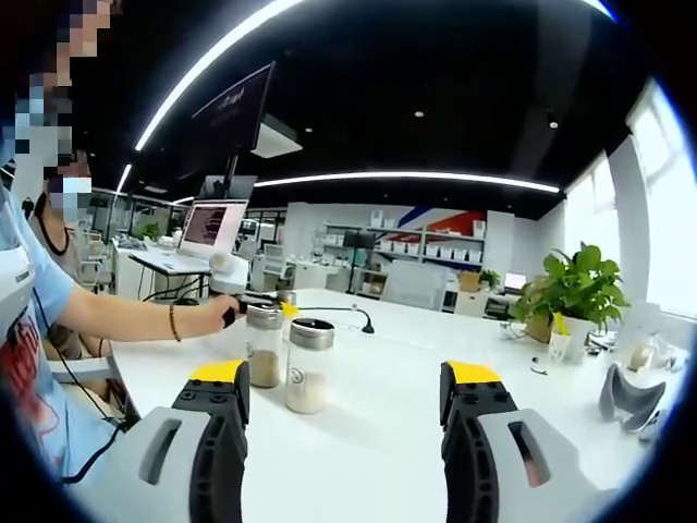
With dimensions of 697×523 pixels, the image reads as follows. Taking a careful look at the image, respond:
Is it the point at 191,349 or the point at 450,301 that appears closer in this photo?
the point at 191,349

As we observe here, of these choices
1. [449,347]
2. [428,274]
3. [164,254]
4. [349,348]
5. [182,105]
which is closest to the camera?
[349,348]

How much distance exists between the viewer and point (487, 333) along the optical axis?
721mm

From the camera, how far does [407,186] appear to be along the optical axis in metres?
4.884

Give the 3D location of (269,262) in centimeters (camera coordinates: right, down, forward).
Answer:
(-135.2, 1.7, 390.9)

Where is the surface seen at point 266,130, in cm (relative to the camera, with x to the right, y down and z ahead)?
(-110.6, -181.4, 267.9)

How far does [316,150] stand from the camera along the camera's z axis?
358.4 cm

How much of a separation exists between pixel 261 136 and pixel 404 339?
11.071 ft

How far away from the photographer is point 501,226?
4.270 m

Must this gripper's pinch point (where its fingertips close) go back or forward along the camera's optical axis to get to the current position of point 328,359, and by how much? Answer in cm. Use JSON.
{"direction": "forward", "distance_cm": 13.2}

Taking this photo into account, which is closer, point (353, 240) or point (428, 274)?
point (428, 274)

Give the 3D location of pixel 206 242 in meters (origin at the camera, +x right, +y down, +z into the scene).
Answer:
(-0.530, -0.071, 0.756)

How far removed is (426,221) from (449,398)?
5.429 meters

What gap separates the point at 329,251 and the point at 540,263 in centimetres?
486.7

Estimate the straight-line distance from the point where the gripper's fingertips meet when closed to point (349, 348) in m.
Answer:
0.418

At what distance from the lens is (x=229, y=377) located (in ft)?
0.277

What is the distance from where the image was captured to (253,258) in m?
3.388

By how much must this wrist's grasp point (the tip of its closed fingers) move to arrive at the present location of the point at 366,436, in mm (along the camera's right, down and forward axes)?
(13, 157, 90)

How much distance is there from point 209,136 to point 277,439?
38.77 inches

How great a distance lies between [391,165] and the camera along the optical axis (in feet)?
12.778

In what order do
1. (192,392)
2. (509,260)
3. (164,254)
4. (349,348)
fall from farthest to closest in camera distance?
(509,260) → (164,254) → (349,348) → (192,392)

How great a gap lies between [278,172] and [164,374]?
502.7 centimetres

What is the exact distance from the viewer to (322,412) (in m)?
0.259

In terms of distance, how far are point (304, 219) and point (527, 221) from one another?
5.344 m

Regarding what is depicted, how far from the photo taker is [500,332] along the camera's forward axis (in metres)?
0.744

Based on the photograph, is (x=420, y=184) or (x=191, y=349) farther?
(x=420, y=184)

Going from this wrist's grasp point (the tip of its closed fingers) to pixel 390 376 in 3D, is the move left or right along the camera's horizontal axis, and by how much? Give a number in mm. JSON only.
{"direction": "right", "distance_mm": 72}
